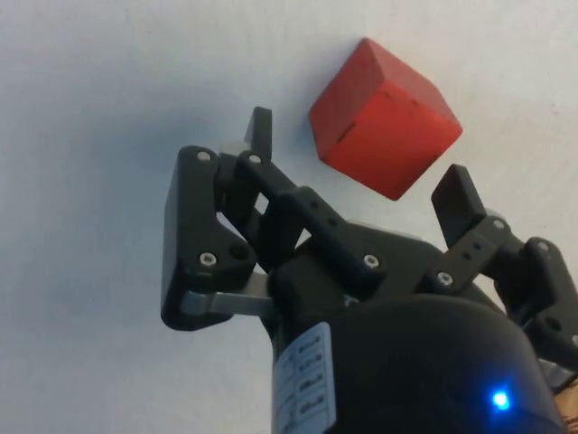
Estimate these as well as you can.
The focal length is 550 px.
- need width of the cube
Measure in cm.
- roughly 6.7 cm
